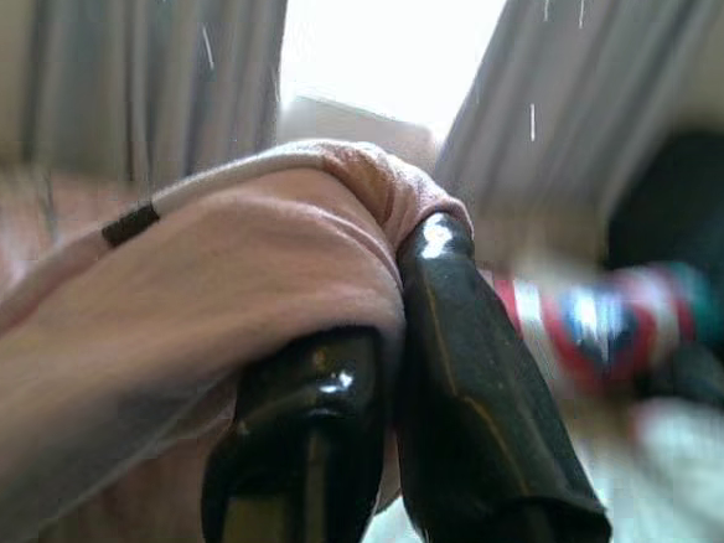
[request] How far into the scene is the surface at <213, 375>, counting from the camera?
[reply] 6.5 cm
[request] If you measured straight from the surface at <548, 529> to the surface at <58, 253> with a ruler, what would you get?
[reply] 9.7 cm
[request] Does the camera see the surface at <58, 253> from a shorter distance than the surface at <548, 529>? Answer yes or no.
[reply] No
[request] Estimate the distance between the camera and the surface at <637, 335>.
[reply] 106.3 cm
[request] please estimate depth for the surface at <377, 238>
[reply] 8.4 cm
